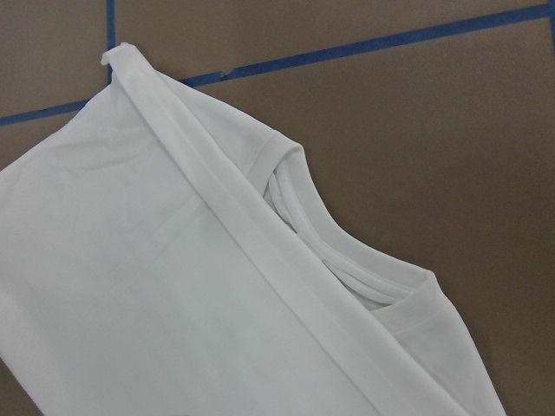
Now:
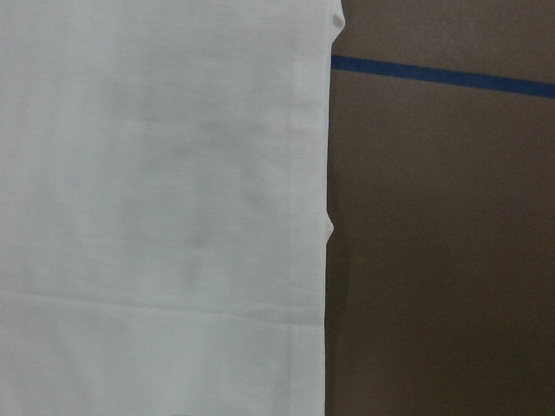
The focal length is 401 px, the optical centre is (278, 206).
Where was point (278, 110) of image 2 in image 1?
[228, 117]
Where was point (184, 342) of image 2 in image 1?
[199, 302]
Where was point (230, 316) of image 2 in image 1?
[225, 276]
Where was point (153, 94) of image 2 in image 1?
[144, 132]
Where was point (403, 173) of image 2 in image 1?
[329, 137]
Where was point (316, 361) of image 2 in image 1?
[292, 296]
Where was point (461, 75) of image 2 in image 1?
[359, 45]
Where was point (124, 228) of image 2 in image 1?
[145, 231]
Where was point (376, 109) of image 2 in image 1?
[299, 93]
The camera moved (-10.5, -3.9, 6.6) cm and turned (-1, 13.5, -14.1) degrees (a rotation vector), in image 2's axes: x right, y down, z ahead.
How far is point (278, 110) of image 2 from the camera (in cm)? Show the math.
Match in image 1: (228, 117)
Lens distortion: small
With the camera's turn undone = (228, 117) rotated by (1, -13.5, 14.1) degrees = (154, 83)
Parallax in x = 154 - 278 = -124 px
Pixels from centre = 154 - 278 = -124 px
Depth = (focal length · move right - pixels from centre · move ahead) / parallax = (401 · (-10.5) - (-124) · 6.6) / (-124) = (-4210.5 - (-818.4)) / (-124) = -3392.1 / (-124) = 27.4 cm
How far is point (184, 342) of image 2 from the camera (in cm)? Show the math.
Match in image 1: (199, 302)
Lens distortion: small
With the camera's turn undone = (199, 302) rotated by (1, -13.5, 14.1) degrees = (73, 266)
Parallax in x = 73 - 184 = -111 px
Pixels from centre = 73 - 278 = -205 px
Depth = (focal length · move right - pixels from centre · move ahead) / parallax = (401 · (-10.5) - (-205) · 6.6) / (-111) = (-4210.5 - (-1353)) / (-111) = -2857.5 / (-111) = 25.7 cm
